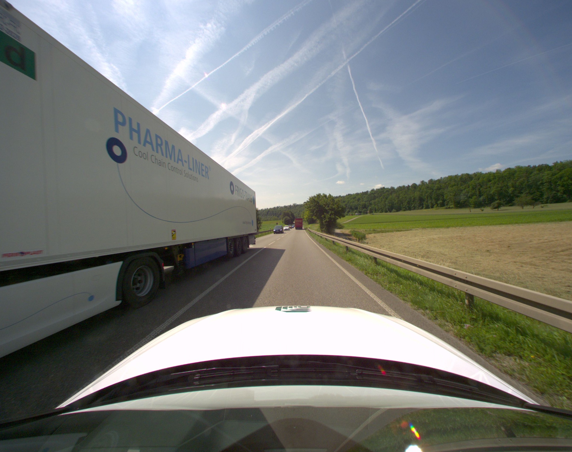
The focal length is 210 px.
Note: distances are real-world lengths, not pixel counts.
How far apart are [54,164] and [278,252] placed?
32.4 ft

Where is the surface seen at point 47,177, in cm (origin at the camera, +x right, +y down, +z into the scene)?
(-308, -60, 272)

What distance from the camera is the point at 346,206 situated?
47.0 metres

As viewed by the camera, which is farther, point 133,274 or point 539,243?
point 539,243

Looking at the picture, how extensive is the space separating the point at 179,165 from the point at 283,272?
14.2 feet

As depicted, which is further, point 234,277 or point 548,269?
point 548,269

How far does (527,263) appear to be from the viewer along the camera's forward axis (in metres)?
19.5

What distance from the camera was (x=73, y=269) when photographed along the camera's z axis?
131 inches

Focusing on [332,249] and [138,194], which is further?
[332,249]

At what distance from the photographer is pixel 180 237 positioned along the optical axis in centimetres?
558

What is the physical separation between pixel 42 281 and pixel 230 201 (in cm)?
740

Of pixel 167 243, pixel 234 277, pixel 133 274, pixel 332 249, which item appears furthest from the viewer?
pixel 332 249

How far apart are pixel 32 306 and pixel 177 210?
330 centimetres

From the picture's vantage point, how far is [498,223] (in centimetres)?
7707

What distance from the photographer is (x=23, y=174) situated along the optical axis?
2.50m

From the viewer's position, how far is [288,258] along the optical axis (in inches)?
385

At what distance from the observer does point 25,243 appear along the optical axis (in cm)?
248

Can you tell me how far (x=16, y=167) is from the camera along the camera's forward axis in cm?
243

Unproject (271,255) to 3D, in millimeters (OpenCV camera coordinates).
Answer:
(-988, 1585, 11231)

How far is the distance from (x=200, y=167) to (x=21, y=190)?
4716 millimetres

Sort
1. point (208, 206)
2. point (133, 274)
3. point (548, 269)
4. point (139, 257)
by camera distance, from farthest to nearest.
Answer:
point (548, 269)
point (208, 206)
point (139, 257)
point (133, 274)

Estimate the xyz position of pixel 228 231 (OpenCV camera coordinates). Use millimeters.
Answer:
(-2692, 290, 9346)

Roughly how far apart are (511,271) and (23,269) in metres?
25.5
